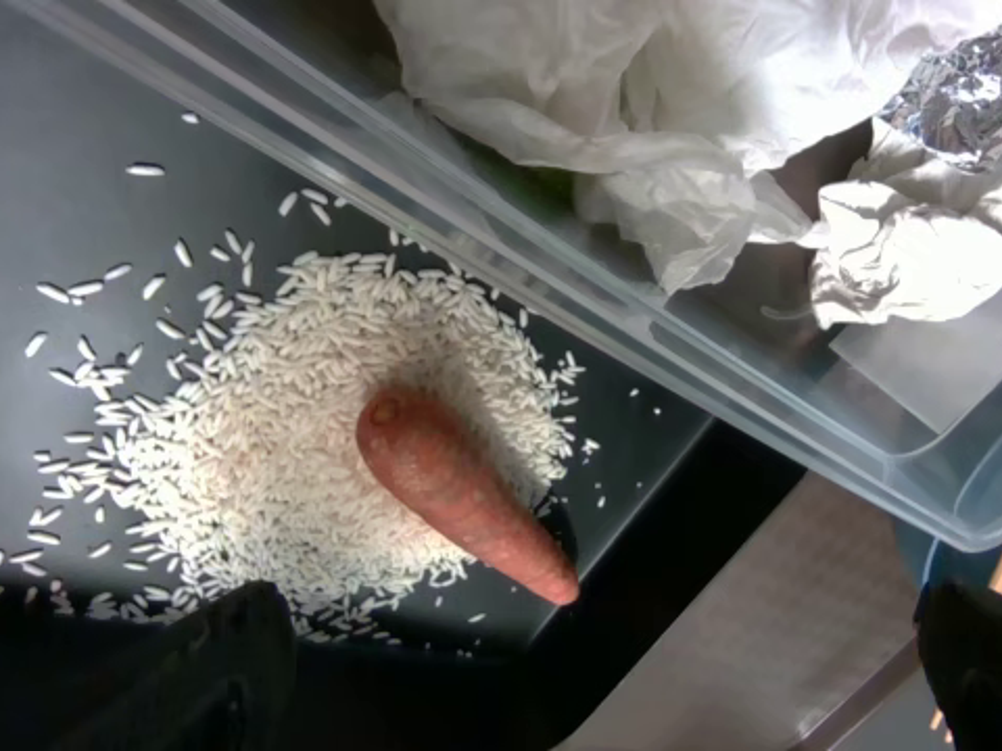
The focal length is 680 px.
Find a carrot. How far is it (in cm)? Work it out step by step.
Pixel: (424, 459)
Edges: (440, 530), (498, 473)
Size in the image = sqrt((498 - 440)^2 + (530 - 473)^2) = 81 px
Real size: about 2.3 cm
Depth = focal length * real size / size in the image = 680 * 2.3 / 81 = 19.3 cm
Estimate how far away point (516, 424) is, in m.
0.224
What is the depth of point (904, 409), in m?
0.228
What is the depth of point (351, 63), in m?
0.152
